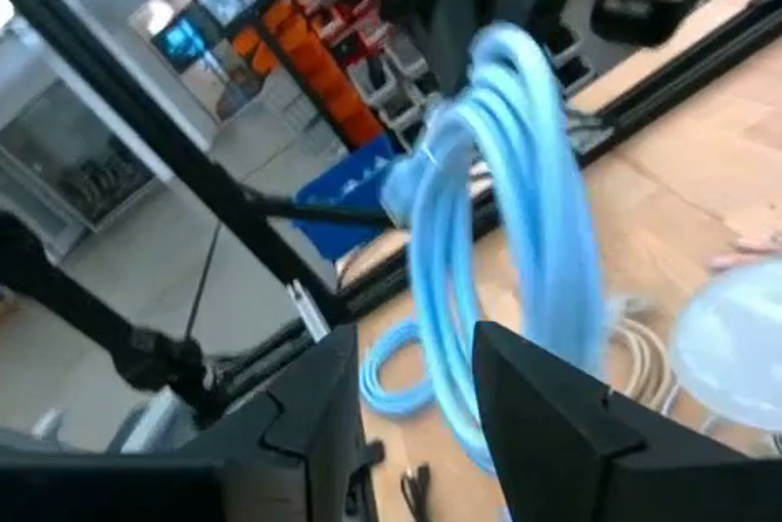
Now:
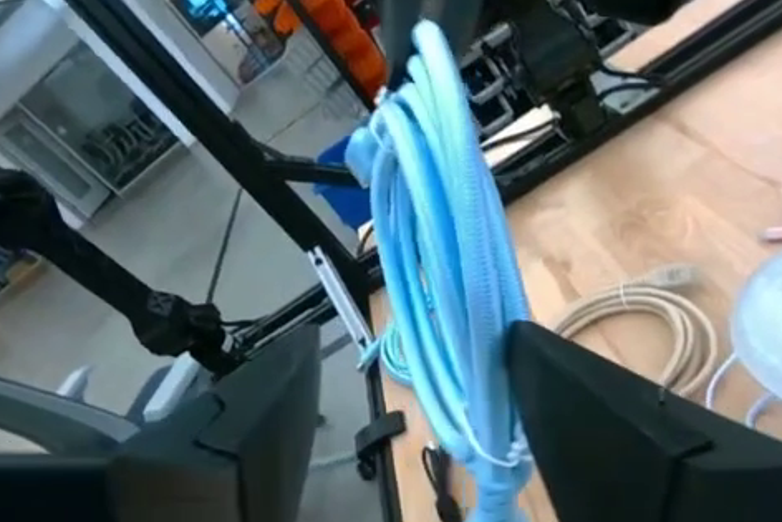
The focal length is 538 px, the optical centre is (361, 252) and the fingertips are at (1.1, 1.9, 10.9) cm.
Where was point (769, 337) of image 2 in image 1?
[706, 355]
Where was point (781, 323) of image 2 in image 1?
[718, 343]
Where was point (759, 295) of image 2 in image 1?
[696, 317]
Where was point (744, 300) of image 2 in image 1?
[682, 322]
